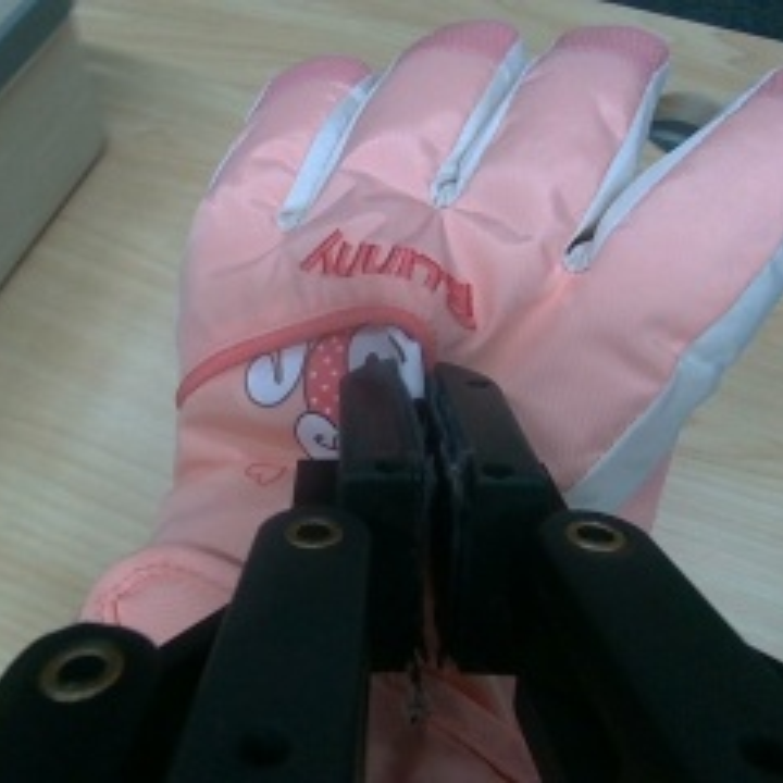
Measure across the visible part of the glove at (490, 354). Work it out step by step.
Real size ≈ 9.7 cm
Edges: (185, 268), (690, 411)
Apparent size = √((690 − 185)² + (411 − 268)²) = 525 px
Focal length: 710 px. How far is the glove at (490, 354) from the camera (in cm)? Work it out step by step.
Distance from the camera = focal length × real size / apparent size = 710 × 9.7 / 525 = 13.1 cm
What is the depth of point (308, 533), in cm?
7.3
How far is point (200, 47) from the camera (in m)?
0.38
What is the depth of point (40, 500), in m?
0.26
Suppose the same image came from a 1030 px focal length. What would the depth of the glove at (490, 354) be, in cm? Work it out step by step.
Distance from the camera = focal length × real size / apparent size = 1030 × 9.7 / 525 = 19.0 cm
